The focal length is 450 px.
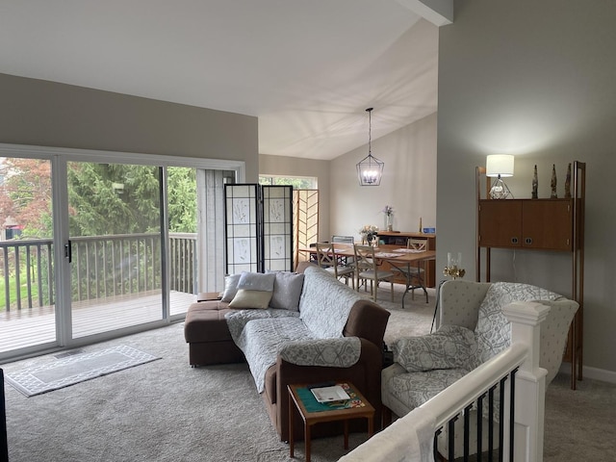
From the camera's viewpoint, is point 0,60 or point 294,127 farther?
point 294,127

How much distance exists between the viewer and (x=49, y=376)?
3.75 m

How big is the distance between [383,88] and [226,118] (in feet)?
6.91

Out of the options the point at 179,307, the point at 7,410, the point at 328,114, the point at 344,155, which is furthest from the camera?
the point at 344,155

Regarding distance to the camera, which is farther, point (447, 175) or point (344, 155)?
point (344, 155)

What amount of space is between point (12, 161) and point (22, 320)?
1.50 metres

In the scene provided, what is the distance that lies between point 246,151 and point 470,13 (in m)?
3.07

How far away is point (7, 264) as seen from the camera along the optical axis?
4.19 metres

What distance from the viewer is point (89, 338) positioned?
4.64 metres

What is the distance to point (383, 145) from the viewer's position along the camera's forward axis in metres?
8.57

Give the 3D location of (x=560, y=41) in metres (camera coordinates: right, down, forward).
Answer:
(2.07, -1.55, 3.71)

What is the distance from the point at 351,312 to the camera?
10.0ft

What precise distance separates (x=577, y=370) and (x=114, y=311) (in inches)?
178

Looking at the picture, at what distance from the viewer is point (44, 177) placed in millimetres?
4277

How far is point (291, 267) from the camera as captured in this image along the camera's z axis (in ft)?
18.8

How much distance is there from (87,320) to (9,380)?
1036 mm

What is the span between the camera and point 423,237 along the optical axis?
7703 millimetres

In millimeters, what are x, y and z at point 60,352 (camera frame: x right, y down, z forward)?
(-2387, 1173, 4348)

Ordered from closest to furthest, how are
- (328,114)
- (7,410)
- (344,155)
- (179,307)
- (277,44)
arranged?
1. (7,410)
2. (277,44)
3. (179,307)
4. (328,114)
5. (344,155)

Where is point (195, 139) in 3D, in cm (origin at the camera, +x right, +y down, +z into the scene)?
(-133, -109, 536)

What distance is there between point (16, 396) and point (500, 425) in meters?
3.45

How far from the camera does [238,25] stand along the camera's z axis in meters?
3.86

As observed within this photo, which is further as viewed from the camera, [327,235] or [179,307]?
[327,235]
